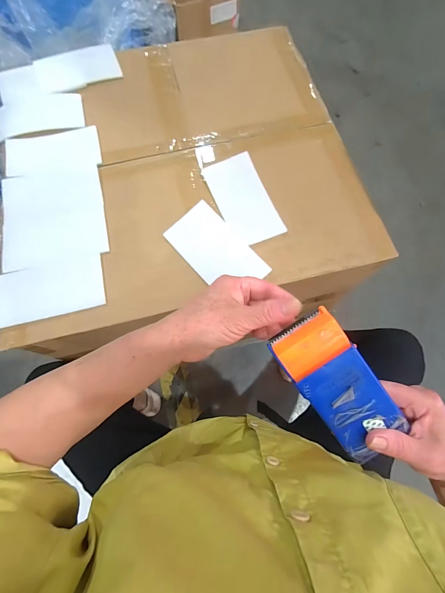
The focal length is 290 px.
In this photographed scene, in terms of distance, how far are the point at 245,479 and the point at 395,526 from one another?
4.37 inches

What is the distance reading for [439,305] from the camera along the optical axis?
918 millimetres

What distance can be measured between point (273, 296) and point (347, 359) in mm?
84

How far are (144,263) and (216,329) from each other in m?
0.213

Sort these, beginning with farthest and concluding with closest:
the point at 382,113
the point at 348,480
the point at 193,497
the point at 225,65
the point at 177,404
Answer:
the point at 382,113
the point at 177,404
the point at 225,65
the point at 348,480
the point at 193,497

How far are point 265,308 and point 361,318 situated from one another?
89.2 cm

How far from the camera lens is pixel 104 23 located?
2.560ft

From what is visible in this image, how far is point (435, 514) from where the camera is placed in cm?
20.4

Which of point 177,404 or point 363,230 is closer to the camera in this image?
point 363,230

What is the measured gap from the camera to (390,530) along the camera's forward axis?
7.33 inches

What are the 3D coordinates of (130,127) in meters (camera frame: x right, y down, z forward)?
(-0.159, -0.292, 0.503)

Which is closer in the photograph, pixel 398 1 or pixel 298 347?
pixel 298 347

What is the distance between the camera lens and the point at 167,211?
17.18 inches

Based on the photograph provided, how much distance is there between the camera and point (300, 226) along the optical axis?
16.59 inches

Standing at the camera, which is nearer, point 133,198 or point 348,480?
point 348,480

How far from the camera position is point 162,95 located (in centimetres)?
53.1

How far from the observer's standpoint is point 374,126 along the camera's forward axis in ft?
3.994

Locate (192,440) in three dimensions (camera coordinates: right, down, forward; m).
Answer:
(-0.038, 0.183, 0.372)

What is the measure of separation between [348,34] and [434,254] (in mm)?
1187

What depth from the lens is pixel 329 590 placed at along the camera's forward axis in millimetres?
146

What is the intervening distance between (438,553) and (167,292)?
341 mm

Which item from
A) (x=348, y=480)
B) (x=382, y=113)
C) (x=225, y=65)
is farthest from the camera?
(x=382, y=113)

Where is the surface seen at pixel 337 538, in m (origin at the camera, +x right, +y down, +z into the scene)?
(0.070, 0.148, 0.179)
